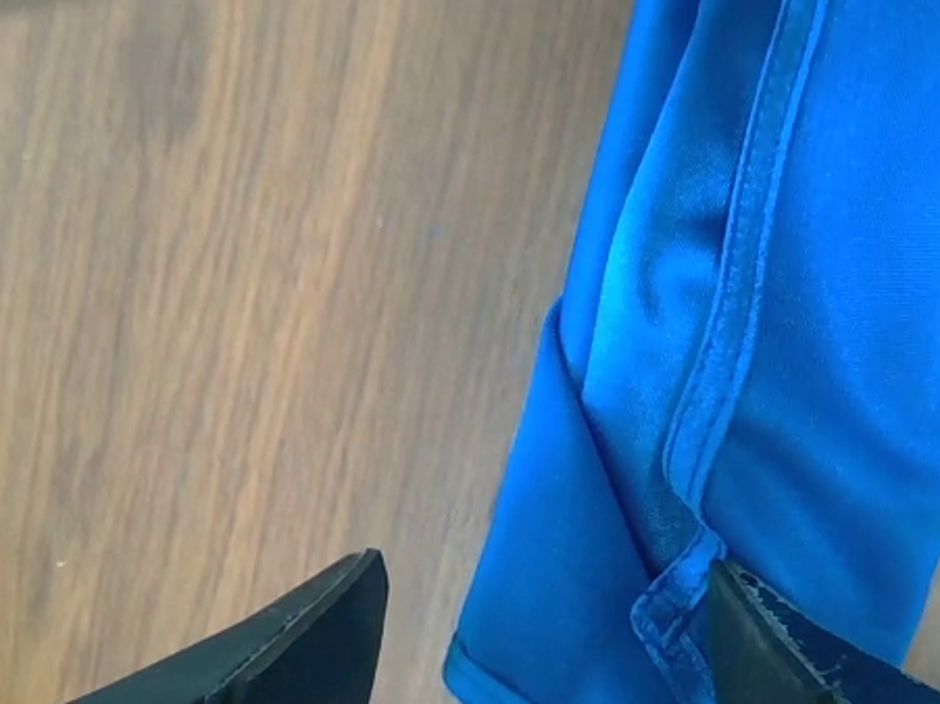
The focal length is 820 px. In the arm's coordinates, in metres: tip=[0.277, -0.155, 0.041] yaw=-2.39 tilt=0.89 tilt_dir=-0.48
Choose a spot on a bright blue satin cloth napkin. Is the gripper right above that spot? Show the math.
Bright blue satin cloth napkin: at (847, 119)
Going straight down, the gripper lands at: (544, 578)
Offset right in the picture ≈ 0.052 m
Offset up in the picture ≈ 0.080 m
Picture right, in the arm's axes = (cos(yaw), sin(yaw)) = (cos(-2.39), sin(-2.39)) = (-0.731, -0.683)
Picture up, in the arm's axes = (-sin(yaw), cos(yaw)) = (0.683, -0.731)
Move = offset right × picture right + offset up × picture up = 0.052 × (-0.731, -0.683) + 0.080 × (0.683, -0.731) = (0.017, -0.094) m
Target = tip + move = (0.277, -0.155) + (0.017, -0.094) = (0.294, -0.249) m
Distance to move = √(0.017² + (-0.094)²) = 0.096 m
Lined up (within 0.02 m)? 0.096 ≥ 0.02, so no
